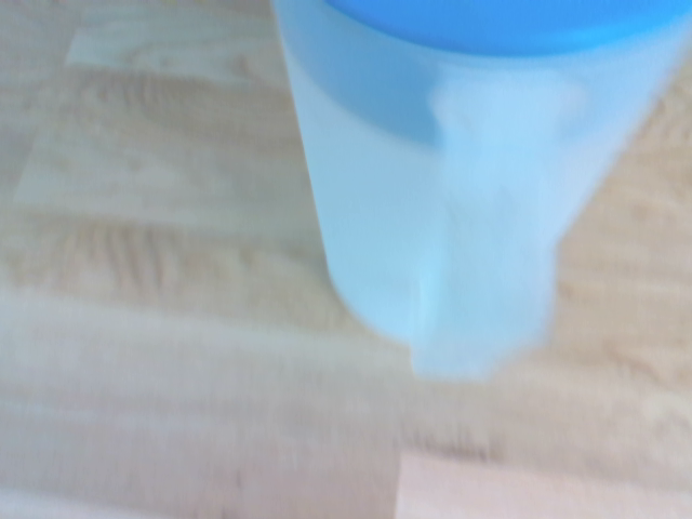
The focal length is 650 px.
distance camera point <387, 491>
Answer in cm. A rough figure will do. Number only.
32
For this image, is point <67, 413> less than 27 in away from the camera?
Yes.
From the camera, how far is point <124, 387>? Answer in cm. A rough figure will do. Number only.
34
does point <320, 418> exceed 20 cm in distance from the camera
Yes.
